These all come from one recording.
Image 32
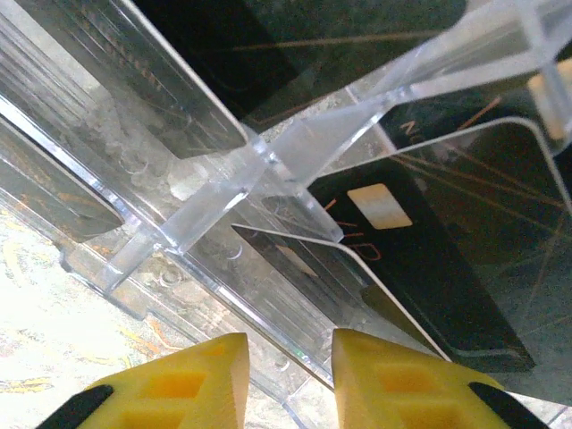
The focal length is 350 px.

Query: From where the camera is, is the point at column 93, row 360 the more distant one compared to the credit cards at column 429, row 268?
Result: Yes
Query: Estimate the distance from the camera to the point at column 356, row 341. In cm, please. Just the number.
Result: 8.2
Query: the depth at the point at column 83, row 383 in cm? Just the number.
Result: 12.4
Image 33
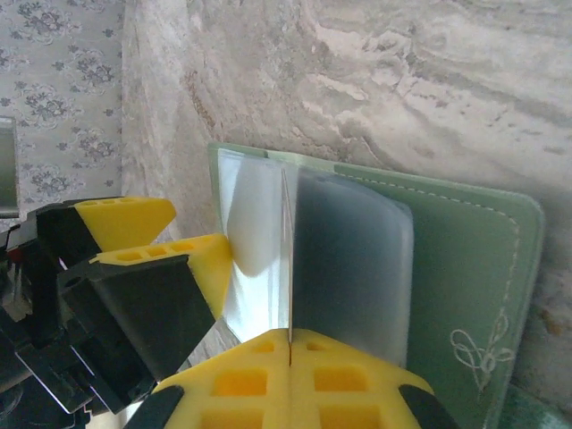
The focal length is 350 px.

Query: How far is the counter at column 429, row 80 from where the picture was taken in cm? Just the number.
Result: 8.9
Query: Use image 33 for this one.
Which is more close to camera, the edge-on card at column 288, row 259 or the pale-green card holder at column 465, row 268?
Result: pale-green card holder
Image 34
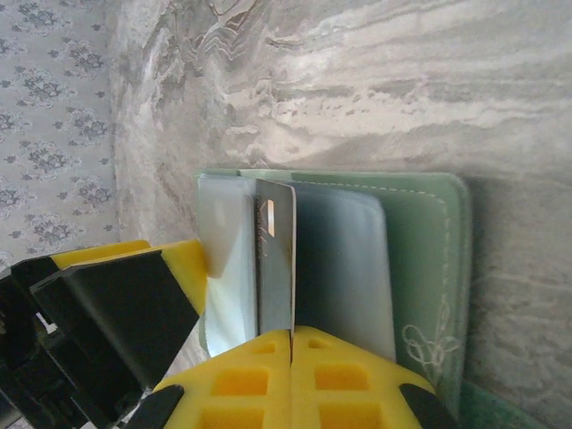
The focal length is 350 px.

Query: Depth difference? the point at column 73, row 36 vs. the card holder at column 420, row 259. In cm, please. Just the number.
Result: 50.3
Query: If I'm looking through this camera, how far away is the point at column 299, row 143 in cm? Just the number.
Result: 11.6
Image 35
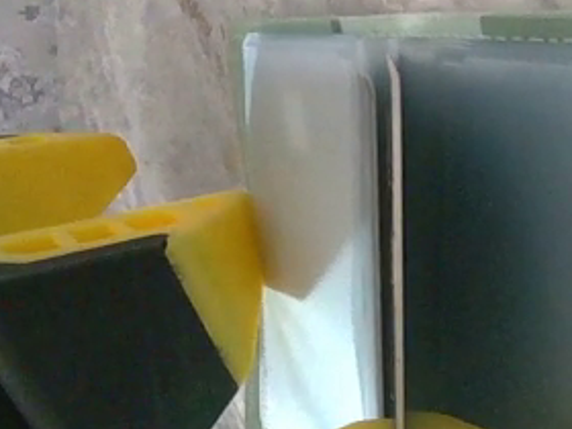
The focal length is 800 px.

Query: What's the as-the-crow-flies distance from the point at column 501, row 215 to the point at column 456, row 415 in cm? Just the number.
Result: 2.9
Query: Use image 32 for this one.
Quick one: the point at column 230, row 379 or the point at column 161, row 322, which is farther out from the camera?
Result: point at column 161, row 322
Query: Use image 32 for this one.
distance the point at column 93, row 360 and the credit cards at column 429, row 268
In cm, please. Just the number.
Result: 11.9
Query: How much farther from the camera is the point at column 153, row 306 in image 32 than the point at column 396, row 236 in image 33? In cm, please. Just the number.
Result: 3.4
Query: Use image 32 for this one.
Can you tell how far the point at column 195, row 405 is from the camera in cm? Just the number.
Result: 5.9
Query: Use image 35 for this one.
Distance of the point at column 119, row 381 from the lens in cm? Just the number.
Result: 15.0
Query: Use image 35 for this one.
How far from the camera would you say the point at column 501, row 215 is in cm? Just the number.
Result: 9.2
